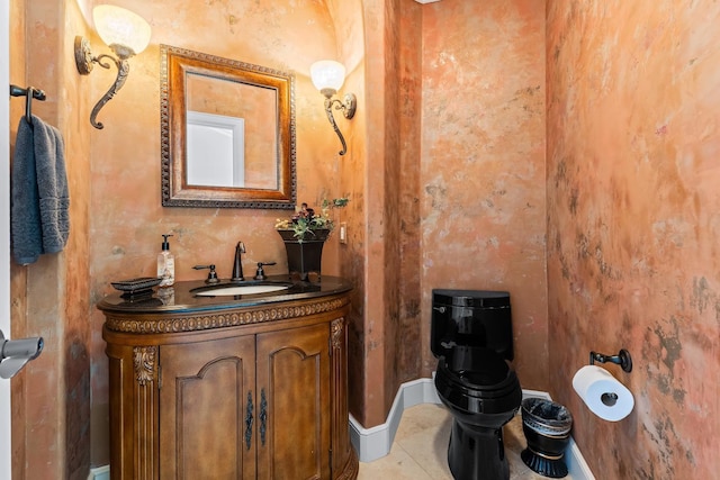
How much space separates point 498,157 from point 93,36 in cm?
238

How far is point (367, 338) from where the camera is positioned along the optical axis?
1.79 m

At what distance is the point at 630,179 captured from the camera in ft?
3.85

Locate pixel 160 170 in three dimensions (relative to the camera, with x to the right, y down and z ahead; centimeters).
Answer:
(-104, -36, 164)

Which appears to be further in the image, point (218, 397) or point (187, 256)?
point (187, 256)

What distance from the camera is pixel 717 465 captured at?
0.80 meters

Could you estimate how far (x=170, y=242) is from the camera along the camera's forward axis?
5.47 feet

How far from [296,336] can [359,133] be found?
1.17 m

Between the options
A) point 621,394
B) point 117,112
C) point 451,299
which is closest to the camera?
point 621,394

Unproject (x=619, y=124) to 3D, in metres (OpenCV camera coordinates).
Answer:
(1.03, -0.46, 1.24)

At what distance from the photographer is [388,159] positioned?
1920 mm

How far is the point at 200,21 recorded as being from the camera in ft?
5.63

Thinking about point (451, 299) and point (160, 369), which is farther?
point (451, 299)

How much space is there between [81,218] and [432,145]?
2.06 m

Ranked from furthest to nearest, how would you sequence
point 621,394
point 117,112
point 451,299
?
point 451,299, point 117,112, point 621,394

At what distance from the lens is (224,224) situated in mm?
1789

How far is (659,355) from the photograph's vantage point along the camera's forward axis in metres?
1.02

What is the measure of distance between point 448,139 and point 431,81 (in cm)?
44

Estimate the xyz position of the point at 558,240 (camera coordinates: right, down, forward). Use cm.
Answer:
(121, 0, 191)

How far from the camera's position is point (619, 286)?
4.12 ft

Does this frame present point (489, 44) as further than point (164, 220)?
Yes

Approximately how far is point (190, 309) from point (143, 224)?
0.74 meters

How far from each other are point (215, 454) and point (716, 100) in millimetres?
1954
